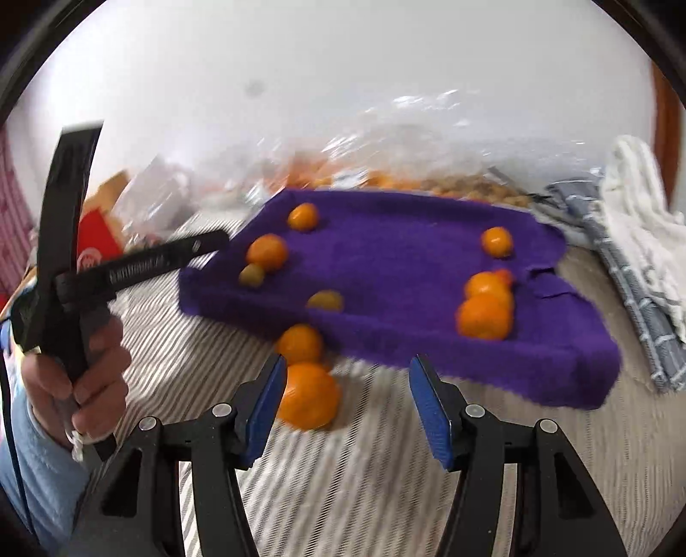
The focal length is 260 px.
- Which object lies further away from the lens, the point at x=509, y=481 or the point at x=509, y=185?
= point at x=509, y=185
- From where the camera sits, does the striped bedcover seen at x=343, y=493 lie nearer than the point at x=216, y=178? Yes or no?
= Yes.
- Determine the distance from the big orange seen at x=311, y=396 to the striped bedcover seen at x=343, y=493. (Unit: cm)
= 6.4
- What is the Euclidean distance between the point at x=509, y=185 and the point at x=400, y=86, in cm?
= 23.8
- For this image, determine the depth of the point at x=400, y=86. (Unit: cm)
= 33.4
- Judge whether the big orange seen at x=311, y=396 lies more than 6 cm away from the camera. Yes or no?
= Yes.
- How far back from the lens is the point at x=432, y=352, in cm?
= 15.9
